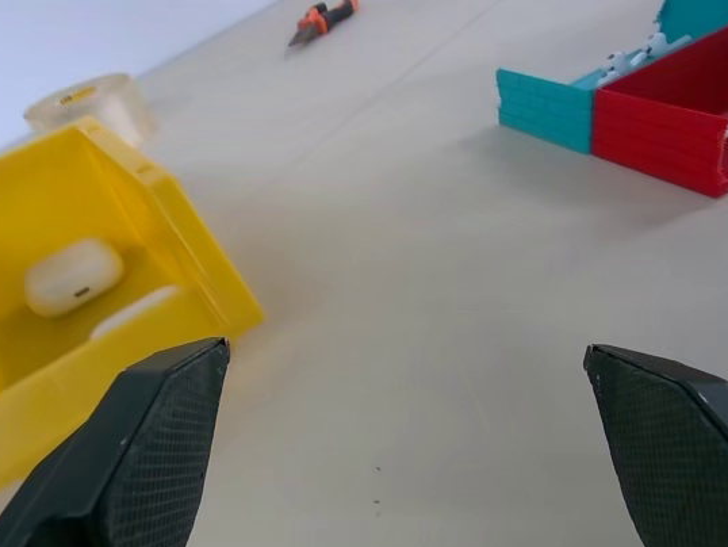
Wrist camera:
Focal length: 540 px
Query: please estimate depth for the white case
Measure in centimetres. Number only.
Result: 28.7
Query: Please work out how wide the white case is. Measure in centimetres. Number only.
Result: 3.3
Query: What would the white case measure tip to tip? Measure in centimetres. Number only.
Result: 5.3
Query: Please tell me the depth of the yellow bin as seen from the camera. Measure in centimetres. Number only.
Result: 22.8
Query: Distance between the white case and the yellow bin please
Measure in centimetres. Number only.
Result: 10.4
